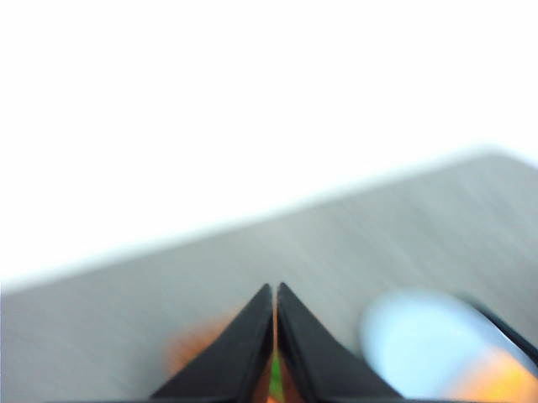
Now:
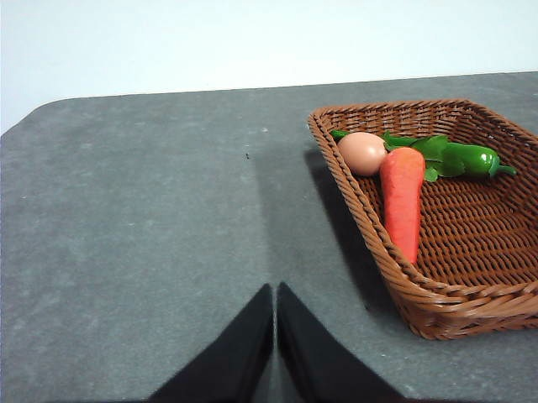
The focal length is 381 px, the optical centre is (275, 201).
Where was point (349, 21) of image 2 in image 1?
[189, 183]
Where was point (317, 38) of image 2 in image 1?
[162, 201]
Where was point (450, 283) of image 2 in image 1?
out of view
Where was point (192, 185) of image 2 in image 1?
out of view
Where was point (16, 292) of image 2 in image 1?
out of view
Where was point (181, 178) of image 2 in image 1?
out of view
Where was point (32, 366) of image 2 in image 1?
out of view
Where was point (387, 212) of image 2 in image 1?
out of view
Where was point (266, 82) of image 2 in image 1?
[121, 243]
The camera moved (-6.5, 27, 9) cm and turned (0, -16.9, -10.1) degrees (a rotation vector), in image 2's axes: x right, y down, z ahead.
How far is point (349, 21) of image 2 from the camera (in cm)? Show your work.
In image 1: (189, 183)
Lens distortion: small
Without the rotation = (189, 183) rotated by (0, 16.9, 10.1) degrees = (307, 179)
Disparity in y = 179 - 21 = 158 px
Pixels from centre = 179 - 201 = -22 px
Depth = (focal length * move down - pixels from centre * move ahead) / disparity = (381 * 27 - (-22) * 9) / 158 = (10287 - (-198)) / 158 = 10485 / 158 = 66.4 cm
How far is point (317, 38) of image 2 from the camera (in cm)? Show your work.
In image 1: (162, 201)
Lens distortion: small
Without the rotation = (162, 201) rotated by (0, 16.9, 10.1) degrees = (279, 192)
Disparity in y = 192 - 38 = 154 px
Pixels from centre = 192 - 201 = -9 px
Depth = (focal length * move down - pixels from centre * move ahead) / disparity = (381 * 27 - (-9) * 9) / 154 = (10287 - (-81)) / 154 = 10368 / 154 = 67.3 cm
